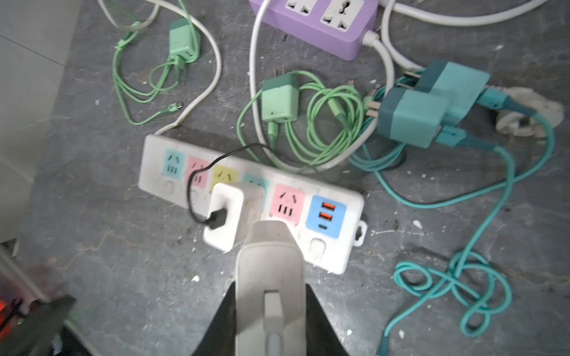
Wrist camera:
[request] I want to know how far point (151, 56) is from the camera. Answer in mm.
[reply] 352 millimetres
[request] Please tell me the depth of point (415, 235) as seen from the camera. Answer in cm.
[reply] 20.3 centimetres
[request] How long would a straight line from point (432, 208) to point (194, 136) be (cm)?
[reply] 31.5 centimetres
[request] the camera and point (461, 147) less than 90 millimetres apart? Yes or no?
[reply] no
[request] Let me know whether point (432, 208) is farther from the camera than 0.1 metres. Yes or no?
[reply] yes
